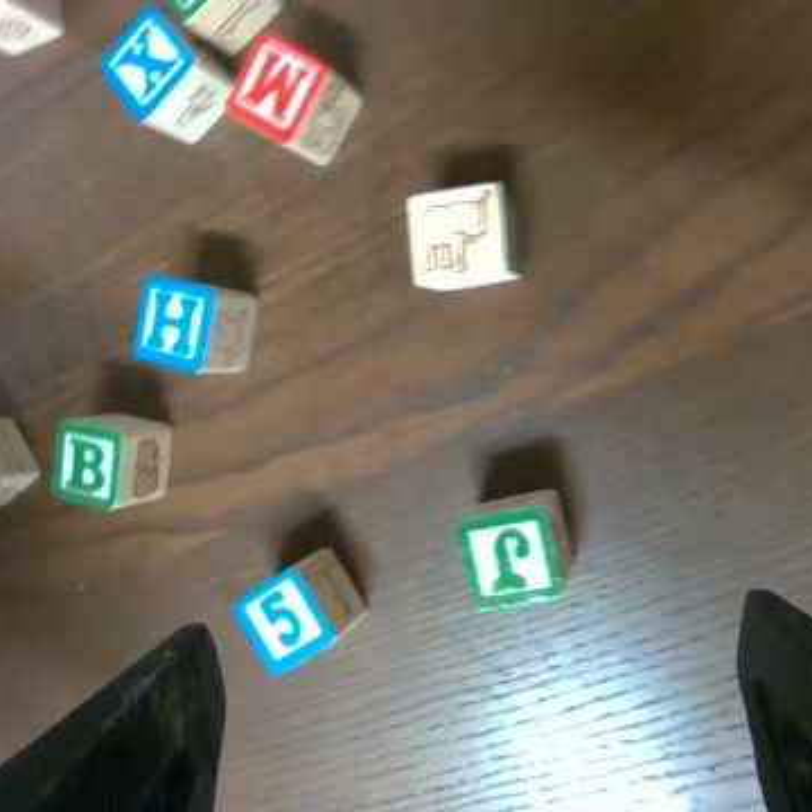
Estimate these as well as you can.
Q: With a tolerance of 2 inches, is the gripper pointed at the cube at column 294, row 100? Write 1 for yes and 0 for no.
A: 0
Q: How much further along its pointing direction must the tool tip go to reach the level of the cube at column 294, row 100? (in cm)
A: 19.4 centimetres
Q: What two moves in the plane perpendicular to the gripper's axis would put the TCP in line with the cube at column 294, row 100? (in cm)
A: 5.5 centimetres left / 6.2 centimetres up
